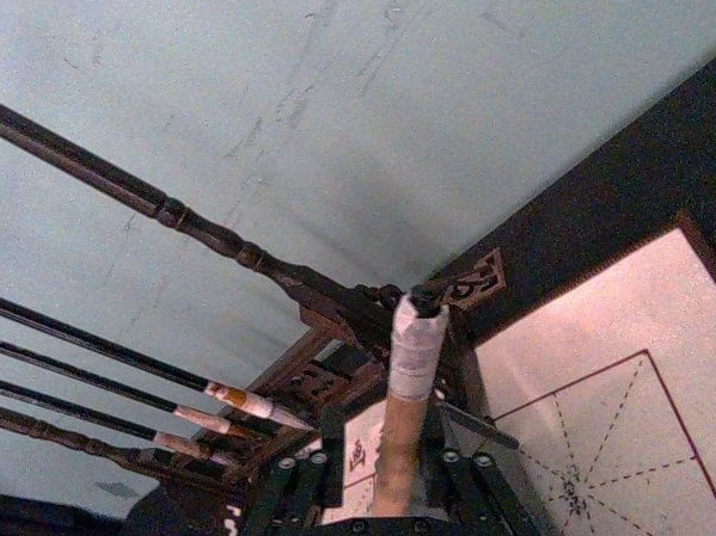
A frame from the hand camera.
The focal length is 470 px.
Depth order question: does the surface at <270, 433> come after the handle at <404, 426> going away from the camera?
yes
